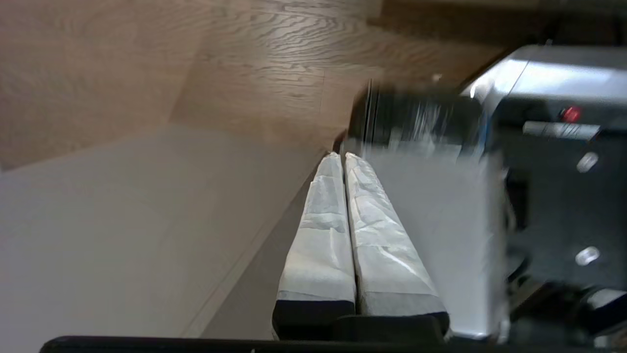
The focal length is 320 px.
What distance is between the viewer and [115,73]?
106.4cm

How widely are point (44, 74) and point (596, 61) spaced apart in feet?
5.246

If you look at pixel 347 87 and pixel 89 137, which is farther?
pixel 89 137

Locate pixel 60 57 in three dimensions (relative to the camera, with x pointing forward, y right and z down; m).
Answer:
(1.096, -0.888, -0.426)

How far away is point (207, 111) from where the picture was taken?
102.7 cm

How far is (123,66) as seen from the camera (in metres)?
1.050

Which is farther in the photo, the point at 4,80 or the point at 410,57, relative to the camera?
the point at 4,80

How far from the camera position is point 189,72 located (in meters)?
0.997

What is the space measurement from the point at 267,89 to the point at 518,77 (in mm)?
640

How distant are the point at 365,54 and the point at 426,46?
0.526 feet

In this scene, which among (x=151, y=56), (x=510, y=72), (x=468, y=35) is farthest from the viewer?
(x=151, y=56)

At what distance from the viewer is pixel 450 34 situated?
806 mm

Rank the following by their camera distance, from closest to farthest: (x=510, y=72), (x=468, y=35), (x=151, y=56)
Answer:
(x=510, y=72) → (x=468, y=35) → (x=151, y=56)

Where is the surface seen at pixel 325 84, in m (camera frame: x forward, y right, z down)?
(0.909, 0.031, -0.272)

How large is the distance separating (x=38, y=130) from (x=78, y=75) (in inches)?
11.60

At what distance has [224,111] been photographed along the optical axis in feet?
3.313

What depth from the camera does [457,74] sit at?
0.836m

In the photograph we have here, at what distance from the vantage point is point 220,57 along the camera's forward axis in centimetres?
95.2

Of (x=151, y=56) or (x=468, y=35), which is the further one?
(x=151, y=56)

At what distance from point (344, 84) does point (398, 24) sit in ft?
0.671

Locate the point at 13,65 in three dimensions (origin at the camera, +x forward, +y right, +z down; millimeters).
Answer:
(1150, -1100, -415)

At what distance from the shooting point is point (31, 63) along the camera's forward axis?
3.710ft

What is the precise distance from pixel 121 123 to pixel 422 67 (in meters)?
1.008
